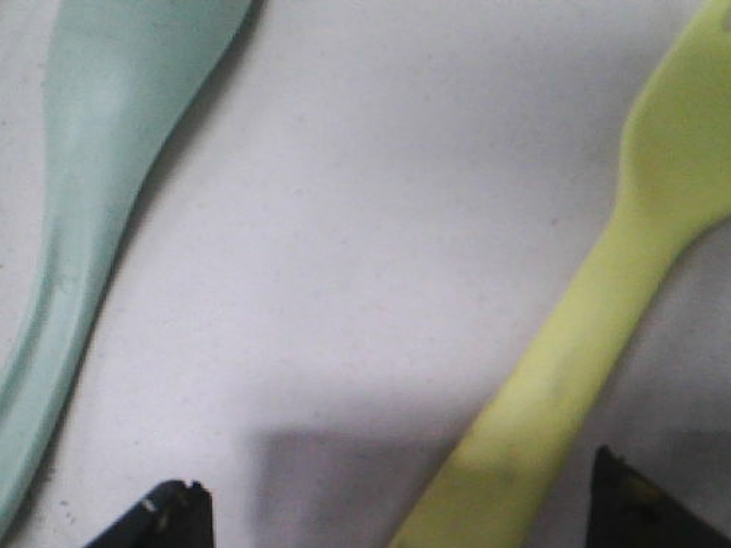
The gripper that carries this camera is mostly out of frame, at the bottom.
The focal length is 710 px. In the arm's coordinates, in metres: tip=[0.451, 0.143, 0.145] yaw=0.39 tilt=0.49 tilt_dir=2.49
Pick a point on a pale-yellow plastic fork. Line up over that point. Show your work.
Pale-yellow plastic fork: at (717, 119)
Where the gripper would land: (417, 514)
Gap right in the image: about 0.052 m
Gap up in the image: about 0.066 m
Image right, in the arm's axes = (cos(yaw), sin(yaw)) = (cos(0.39), sin(0.39)) = (0.925, 0.380)
Image up, in the arm's axes = (-sin(yaw), cos(yaw)) = (-0.380, 0.925)
Move = gap right * image right + gap up * image up = 0.052 * (0.925, 0.380) + 0.066 * (-0.380, 0.925) = (0.023, 0.081) m
Goal = tip + move = (0.451, 0.143) + (0.023, 0.081) = (0.474, 0.224) m
Distance to move = sqrt(0.023^2 + 0.081^2) = 0.084 m
Lined up to begin with (within 0.02 m)? 0.084 >= 0.02, so no
